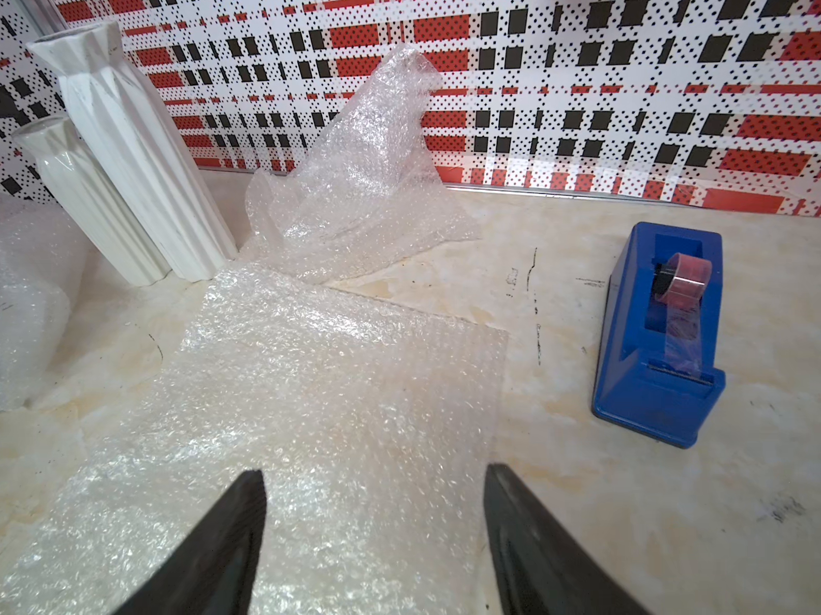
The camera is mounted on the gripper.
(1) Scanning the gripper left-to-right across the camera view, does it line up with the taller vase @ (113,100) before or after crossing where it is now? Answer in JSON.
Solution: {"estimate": "before"}
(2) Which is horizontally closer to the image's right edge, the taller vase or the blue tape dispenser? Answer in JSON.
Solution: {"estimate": "the blue tape dispenser"}
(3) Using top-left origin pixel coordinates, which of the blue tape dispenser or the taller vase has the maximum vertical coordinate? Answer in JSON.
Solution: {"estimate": "the blue tape dispenser"}
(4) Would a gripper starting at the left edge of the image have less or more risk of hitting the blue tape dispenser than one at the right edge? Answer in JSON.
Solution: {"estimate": "less"}
